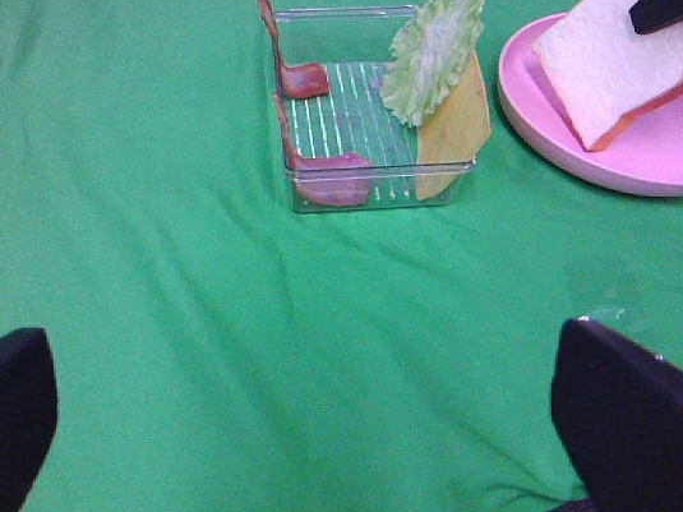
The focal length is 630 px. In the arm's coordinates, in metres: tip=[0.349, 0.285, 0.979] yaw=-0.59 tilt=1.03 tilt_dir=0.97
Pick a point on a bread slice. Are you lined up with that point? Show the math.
Bread slice: at (610, 73)
Going straight down, the gripper lands: below the image
Offset right in the image ~ 0.243 m
Offset up in the image ~ 0.324 m
Image right, in the arm's axes = (cos(yaw), sin(yaw)) = (cos(-0.59), sin(-0.59)) = (0.831, -0.556)
Image up, in the arm's axes = (-sin(yaw), cos(yaw)) = (0.556, 0.831)
Move = offset right * image right + offset up * image up = 0.243 * (0.831, -0.556) + 0.324 * (0.556, 0.831) = (0.382, 0.134) m
New position = tip + move = (0.349, 0.285) + (0.382, 0.134) = (0.731, 0.419) m
Length of the move = sqrt(0.382**2 + 0.134**2) = 0.405 m
Lined up (within 0.02 m)? 0.405 >= 0.02, so no
